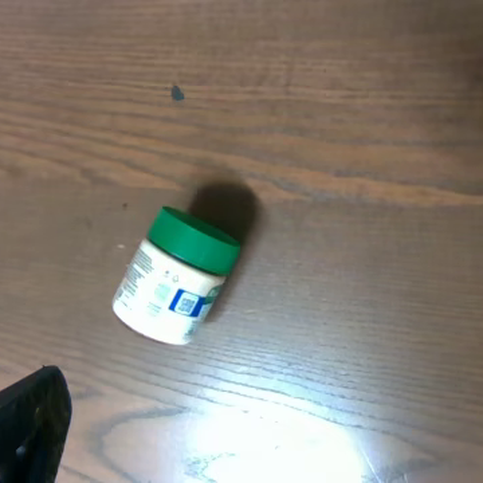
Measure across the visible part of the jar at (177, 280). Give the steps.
True size ~ 6.2 cm
Opposite edges: (134, 257), (213, 300)
Size in pixels = sqrt((213 - 134)**2 + (300 - 257)**2) = 90 px
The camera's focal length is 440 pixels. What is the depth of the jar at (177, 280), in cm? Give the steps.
Distance from the camera = focal length * true size / size in pixels = 440 * 6.2 / 90 = 30.3 cm
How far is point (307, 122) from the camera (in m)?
0.343
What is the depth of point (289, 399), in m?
0.335
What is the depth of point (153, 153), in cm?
37.1
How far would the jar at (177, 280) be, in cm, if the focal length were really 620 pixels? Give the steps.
Distance from the camera = focal length * true size / size in pixels = 620 * 6.2 / 90 = 42.7 cm
